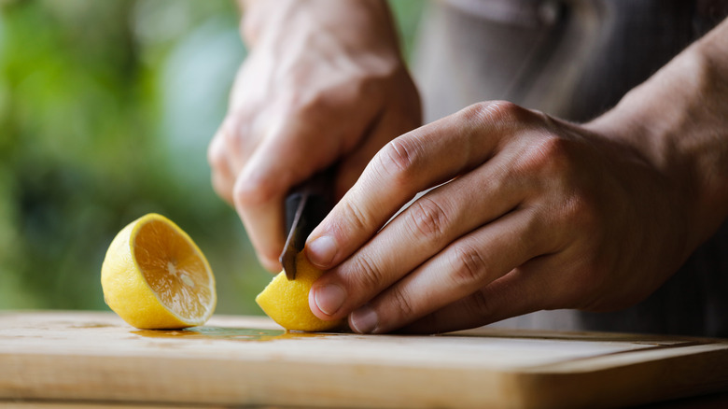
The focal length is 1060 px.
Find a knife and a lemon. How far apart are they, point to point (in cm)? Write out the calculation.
Knife: at (305, 215), depth ≈ 45.5 cm
Lemon: at (158, 276), depth ≈ 45.4 cm
Offset across the image ≈ 6.9 cm
Depth offset = 45.5 - 45.4 = 0.1 cm
Straight-line distance = √(offset across the image² + depth offset²) = √(6.9² + 0.1²) = 6.9 cm
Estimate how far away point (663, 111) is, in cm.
44.5
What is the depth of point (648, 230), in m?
0.426
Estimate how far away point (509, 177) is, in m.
0.399
